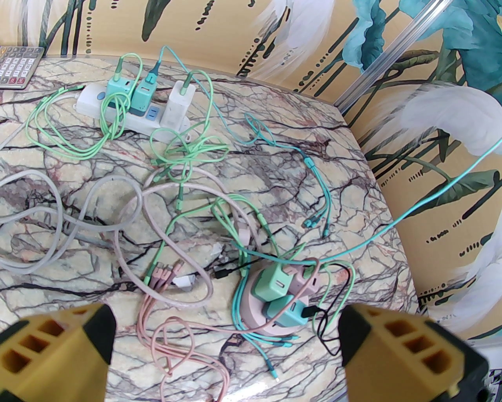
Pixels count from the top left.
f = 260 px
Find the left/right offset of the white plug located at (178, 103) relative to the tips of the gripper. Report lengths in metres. Left: 0.050 metres.
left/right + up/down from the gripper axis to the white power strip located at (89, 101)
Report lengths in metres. Left: 0.194 metres, then up: 0.053 metres.
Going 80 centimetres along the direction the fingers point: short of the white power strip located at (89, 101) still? No.
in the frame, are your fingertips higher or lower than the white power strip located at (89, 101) Lower.
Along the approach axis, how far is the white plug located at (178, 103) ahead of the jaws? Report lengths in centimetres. About 29.7 centimetres.
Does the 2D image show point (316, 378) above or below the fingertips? Below.
